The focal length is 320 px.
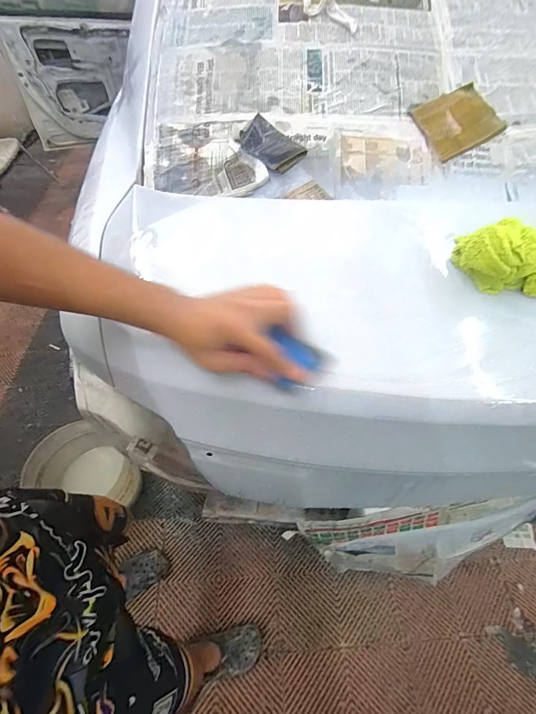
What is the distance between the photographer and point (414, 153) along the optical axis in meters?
0.547

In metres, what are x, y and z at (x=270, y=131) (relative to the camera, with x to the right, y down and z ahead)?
(0.005, -0.386, 0.551)

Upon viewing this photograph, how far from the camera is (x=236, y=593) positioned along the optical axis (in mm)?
1082

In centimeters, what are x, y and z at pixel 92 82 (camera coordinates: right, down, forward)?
(-108.4, -169.6, 198.6)

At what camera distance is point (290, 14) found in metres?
0.602

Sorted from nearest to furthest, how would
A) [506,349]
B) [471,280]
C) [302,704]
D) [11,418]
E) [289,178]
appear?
[506,349] < [471,280] < [289,178] < [302,704] < [11,418]

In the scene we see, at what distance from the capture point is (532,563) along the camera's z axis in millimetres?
1122

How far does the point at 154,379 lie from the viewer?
394 mm

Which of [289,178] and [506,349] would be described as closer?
[506,349]

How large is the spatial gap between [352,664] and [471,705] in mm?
348

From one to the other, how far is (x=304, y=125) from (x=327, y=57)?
0.488ft

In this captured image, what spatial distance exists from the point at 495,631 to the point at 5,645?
1379mm

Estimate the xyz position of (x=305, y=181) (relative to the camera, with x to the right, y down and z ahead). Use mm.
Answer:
(63, -293, 536)

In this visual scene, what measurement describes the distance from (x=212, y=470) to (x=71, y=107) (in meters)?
2.623

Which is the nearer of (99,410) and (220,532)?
(99,410)

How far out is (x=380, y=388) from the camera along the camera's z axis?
355 millimetres

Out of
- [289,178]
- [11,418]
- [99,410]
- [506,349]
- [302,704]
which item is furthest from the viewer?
[11,418]

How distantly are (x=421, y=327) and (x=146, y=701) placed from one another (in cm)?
67.9

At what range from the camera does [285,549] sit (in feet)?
3.799

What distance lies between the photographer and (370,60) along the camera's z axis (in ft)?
1.877

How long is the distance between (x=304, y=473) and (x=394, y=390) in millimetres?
174

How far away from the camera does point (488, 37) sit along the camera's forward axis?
60.2 cm

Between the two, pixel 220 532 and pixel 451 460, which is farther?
pixel 220 532
